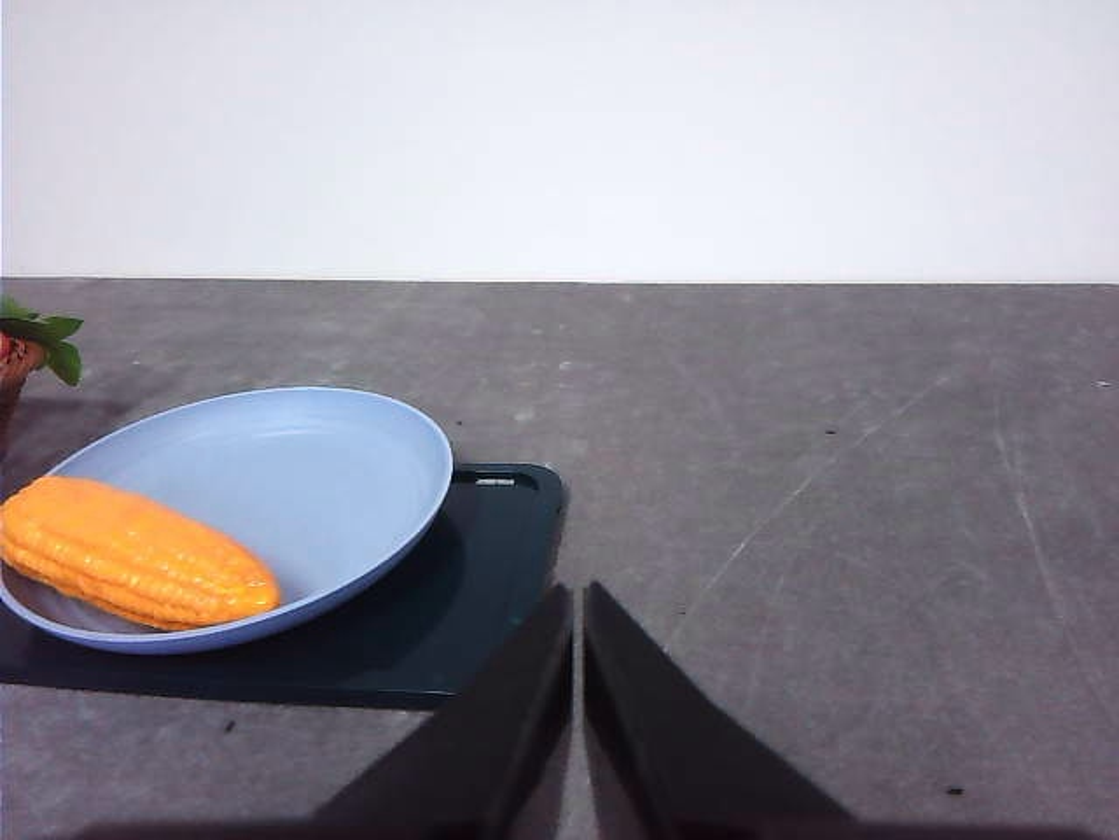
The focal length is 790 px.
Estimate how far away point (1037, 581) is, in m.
0.346
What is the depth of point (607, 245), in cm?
72.6
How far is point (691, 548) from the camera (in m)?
0.373
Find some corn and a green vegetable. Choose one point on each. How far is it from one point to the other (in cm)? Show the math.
Corn: pixel (114, 550), depth ≈ 30.7 cm
Green vegetable: pixel (48, 331), depth ≈ 47.0 cm
Offset in the image plane ≈ 16.9 cm
Depth offset = 47.0 − 30.7 = 16.3 cm
Distance = √(offset in the image plane² + depth offset²) = √(16.9² + 16.3²) = 23.5 cm
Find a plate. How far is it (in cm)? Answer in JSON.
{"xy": [327, 480], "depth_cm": 42.4}
